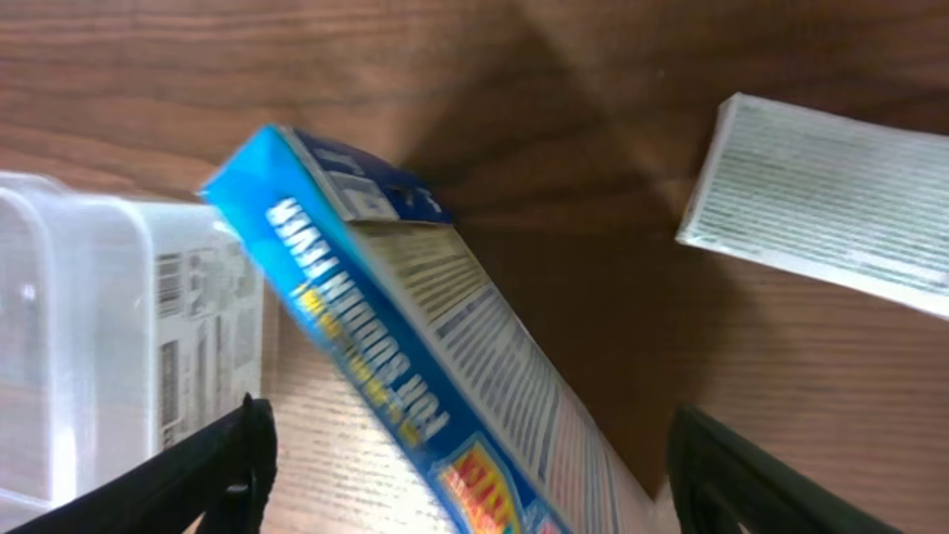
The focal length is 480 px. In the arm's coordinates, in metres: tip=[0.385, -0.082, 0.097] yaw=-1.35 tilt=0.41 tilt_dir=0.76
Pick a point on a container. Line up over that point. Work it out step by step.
Container: pixel (134, 287)
Where the gripper would land: (478, 424)
Error right in the image ≈ -0.122 m
Error up in the image ≈ 0.022 m
Image right, in the arm's axes = (cos(yaw), sin(yaw)) = (cos(-1.35), sin(-1.35)) = (0.219, -0.976)
Image up, in the arm's axes = (-sin(yaw), cos(yaw)) = (0.976, 0.219)
Move = error right × image right + error up × image up = -0.122 × (0.219, -0.976) + 0.022 × (0.976, 0.219) = (-0.005, 0.124) m
Goal = tip + move = (0.385, -0.082) + (-0.005, 0.124) = (0.380, 0.042) m
Length of the move = √((-0.005)² + 0.124²) = 0.124 m
Lined up to begin with (within 0.02 m)? 0.124 ≥ 0.02, so no
